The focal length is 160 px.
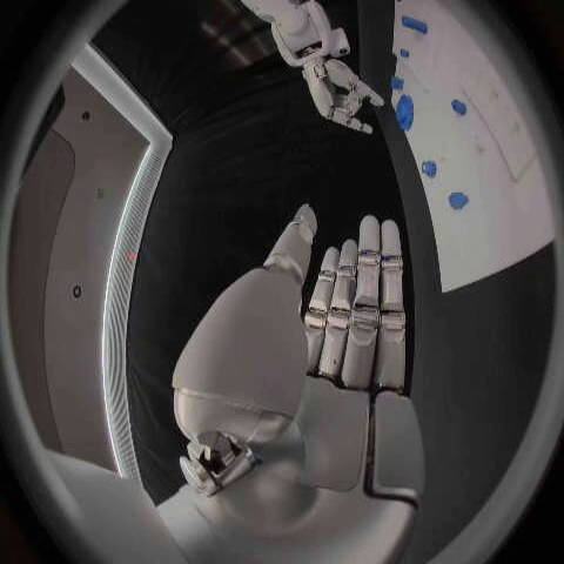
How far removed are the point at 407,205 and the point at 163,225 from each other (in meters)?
1.404

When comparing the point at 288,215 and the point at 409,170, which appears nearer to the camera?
the point at 409,170

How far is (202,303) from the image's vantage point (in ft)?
2.457

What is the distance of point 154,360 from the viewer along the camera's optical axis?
29.44 inches

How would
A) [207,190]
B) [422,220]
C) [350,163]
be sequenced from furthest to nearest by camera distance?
[207,190]
[350,163]
[422,220]

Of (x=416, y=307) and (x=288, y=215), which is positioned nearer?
(x=416, y=307)

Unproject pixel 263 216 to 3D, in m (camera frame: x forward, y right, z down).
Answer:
(0.764, -0.103, -0.257)

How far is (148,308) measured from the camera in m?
0.848

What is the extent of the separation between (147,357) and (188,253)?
614mm

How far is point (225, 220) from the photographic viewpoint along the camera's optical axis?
833mm

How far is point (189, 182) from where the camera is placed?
3.400 feet

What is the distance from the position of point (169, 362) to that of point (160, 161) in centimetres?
168.6

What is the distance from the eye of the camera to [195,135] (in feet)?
4.102

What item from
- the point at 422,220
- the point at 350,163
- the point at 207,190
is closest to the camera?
the point at 422,220

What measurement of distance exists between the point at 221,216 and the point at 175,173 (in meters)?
0.877

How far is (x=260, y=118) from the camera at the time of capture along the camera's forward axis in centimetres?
100.0

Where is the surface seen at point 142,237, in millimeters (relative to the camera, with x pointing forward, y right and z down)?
(1064, -1240, -311)

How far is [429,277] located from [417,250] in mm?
49

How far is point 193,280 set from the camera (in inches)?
31.37

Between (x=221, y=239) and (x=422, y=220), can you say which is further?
(x=221, y=239)

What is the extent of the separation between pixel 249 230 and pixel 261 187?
21.8cm

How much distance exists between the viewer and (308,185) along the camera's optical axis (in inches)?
28.53

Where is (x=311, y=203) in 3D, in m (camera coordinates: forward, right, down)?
(0.694, 0.122, -0.284)
